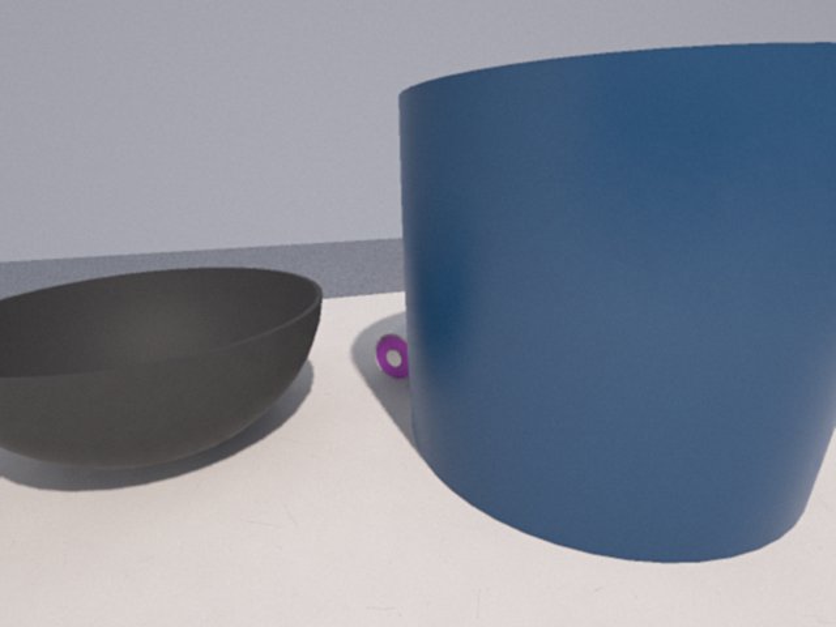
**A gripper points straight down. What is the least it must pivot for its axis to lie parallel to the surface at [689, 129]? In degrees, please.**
0

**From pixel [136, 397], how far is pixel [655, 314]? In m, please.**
0.179

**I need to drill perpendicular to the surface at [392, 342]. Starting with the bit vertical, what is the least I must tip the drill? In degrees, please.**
88

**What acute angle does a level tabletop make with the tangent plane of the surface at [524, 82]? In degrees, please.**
90

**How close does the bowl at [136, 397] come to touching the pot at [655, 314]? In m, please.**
0.044

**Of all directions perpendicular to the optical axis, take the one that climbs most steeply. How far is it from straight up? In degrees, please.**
18

